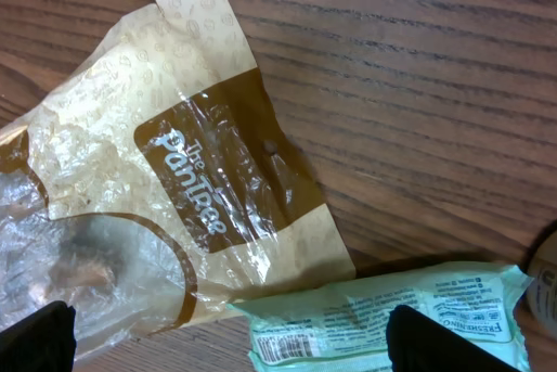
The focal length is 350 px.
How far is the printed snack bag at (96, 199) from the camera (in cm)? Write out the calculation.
Actual size ~ 12.3 cm
Edges: (61, 84), (138, 335)
Apparent size = sqrt((138 - 61)**2 + (335 - 84)**2) = 263 px
Distance = focal length * actual size / apparent size = 350 * 12.3 / 263 = 16.4 cm
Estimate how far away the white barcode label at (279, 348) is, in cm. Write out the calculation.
Actual size ~ 2.8 cm
Edges: (257, 350), (317, 346)
Apparent size = sqrt((317 - 257)**2 + (350 - 346)**2) = 60 px
Distance = focal length * actual size / apparent size = 350 * 2.8 / 60 = 16.3 cm
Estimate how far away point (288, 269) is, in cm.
17.0
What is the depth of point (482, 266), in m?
0.146
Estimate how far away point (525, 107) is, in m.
0.144
